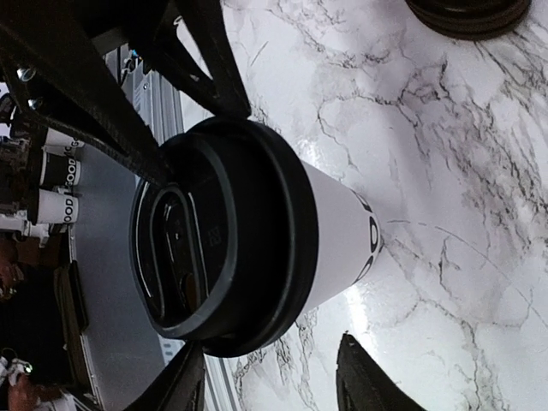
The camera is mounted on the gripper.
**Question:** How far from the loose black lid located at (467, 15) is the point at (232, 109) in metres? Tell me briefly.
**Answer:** My estimate is 0.135 m.

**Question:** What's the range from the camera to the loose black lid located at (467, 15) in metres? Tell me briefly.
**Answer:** About 0.109 m.

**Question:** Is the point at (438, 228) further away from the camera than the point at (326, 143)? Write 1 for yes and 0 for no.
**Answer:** 0

